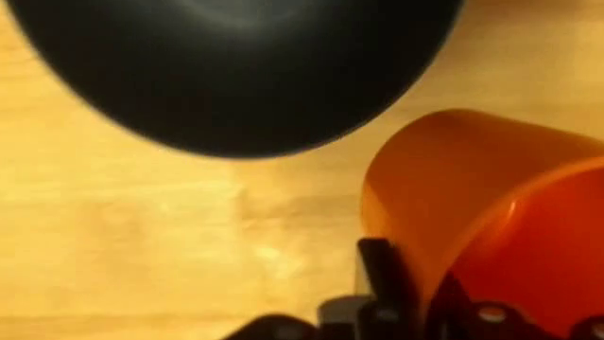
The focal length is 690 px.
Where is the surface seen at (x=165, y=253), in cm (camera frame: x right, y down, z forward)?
(-7.8, 4.8, 39.2)

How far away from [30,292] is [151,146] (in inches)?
5.00

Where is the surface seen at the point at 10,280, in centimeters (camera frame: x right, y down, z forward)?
(-17.4, 6.6, 40.4)

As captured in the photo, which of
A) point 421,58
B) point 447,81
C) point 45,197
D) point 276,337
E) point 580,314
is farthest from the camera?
point 45,197

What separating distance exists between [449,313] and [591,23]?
0.24 metres

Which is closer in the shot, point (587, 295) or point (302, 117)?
point (587, 295)

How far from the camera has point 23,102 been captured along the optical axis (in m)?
0.35

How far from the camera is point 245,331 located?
0.390 ft

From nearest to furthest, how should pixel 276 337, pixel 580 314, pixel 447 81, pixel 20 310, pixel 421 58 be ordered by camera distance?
pixel 276 337
pixel 580 314
pixel 421 58
pixel 447 81
pixel 20 310

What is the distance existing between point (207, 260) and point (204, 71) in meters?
0.12

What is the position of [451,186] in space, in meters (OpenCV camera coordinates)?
(0.033, 0.004, 0.155)

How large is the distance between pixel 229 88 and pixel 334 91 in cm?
4.9

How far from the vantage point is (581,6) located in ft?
1.07

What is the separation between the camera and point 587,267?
0.660 ft

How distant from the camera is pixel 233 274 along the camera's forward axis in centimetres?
39.7

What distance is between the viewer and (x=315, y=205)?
375mm

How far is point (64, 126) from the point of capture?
0.36 metres

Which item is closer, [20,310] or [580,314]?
[580,314]

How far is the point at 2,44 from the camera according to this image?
13.42 inches

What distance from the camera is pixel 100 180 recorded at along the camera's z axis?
1.223 ft

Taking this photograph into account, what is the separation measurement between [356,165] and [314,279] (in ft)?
0.25

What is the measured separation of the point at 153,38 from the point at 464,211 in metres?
0.21

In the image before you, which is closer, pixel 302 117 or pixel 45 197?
pixel 302 117
